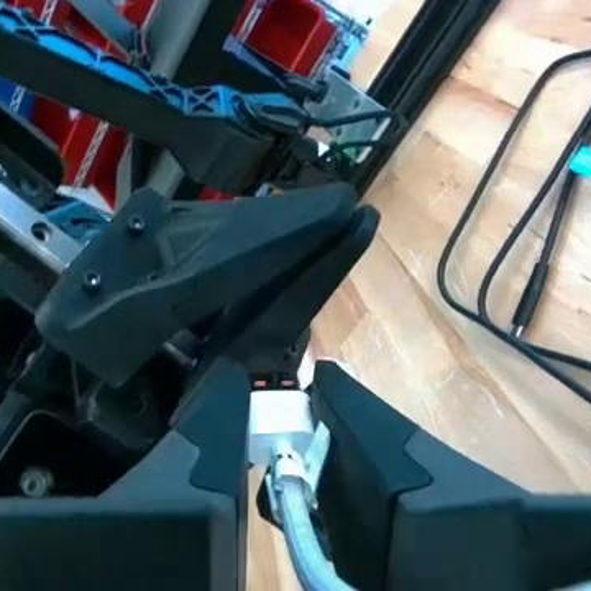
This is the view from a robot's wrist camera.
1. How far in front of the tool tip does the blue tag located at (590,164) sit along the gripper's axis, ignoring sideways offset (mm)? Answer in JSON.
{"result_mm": 192}
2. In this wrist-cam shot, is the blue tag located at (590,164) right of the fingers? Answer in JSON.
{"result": true}
